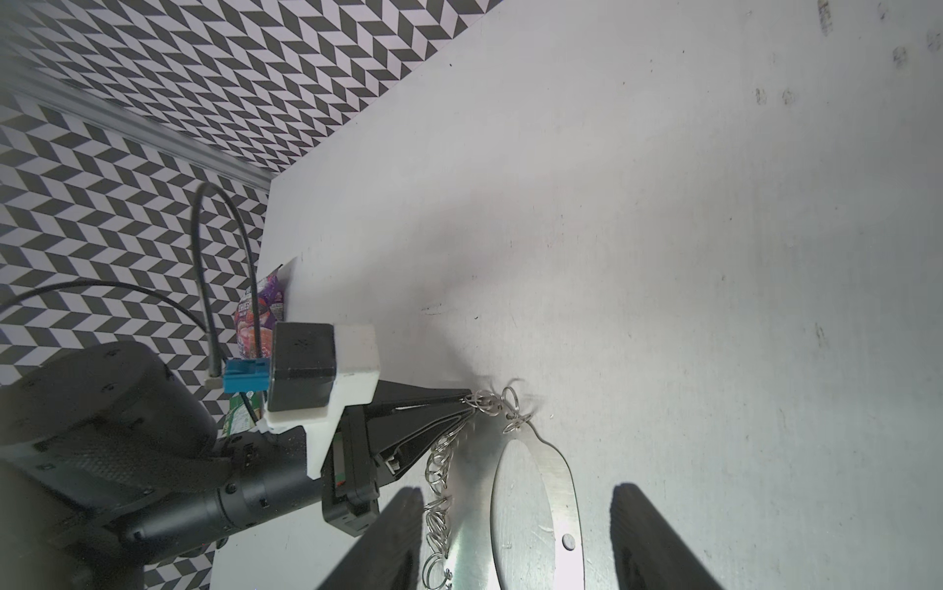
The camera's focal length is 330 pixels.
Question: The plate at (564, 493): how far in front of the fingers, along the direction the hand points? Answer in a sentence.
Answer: Along where the gripper points, the separation between its tips and the plate at (564, 493) is 7.8 cm.

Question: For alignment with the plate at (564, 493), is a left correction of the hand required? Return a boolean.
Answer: false

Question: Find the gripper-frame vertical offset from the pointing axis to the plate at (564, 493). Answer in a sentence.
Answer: In the gripper frame, the vertical correction needed to align with the plate at (564, 493) is 10.5 cm down.

